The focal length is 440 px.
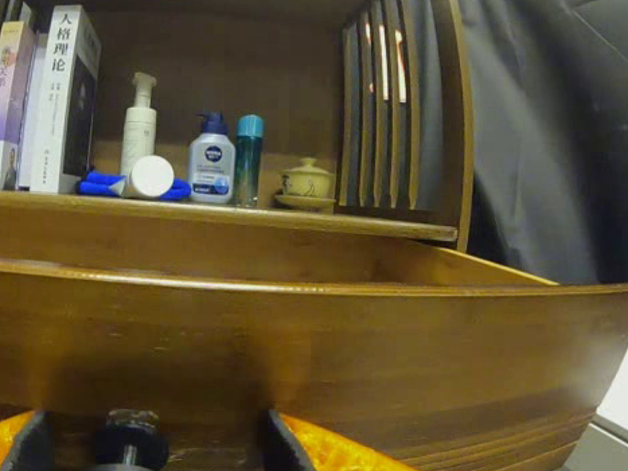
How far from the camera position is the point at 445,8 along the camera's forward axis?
40.8cm

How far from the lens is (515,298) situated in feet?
0.562

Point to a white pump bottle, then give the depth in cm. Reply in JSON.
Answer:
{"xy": [139, 121], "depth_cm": 53.2}

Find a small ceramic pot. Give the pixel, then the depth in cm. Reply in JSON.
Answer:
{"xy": [305, 185], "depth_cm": 61.9}

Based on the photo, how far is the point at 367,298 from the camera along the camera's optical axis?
14.7 cm

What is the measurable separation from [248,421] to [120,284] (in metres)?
0.072

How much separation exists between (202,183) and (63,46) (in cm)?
26.9

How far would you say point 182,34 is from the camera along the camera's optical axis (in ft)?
2.118

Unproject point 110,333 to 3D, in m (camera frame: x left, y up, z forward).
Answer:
(0.061, -0.035, 0.121)

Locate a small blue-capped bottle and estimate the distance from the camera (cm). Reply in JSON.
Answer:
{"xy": [211, 163], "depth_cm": 56.4}

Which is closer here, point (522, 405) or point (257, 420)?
point (257, 420)

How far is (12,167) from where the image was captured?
416mm

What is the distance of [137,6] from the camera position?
599mm

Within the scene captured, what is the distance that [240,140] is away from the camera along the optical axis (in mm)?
590

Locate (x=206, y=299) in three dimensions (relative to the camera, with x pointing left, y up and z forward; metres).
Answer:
(0.032, -0.022, 0.129)

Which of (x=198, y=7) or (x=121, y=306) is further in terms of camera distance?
(x=198, y=7)

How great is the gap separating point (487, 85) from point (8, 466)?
4.965ft

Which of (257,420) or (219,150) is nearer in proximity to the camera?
(257,420)

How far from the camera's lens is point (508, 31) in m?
1.304

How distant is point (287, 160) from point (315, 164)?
4.8 cm

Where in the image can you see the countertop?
[377, 220]
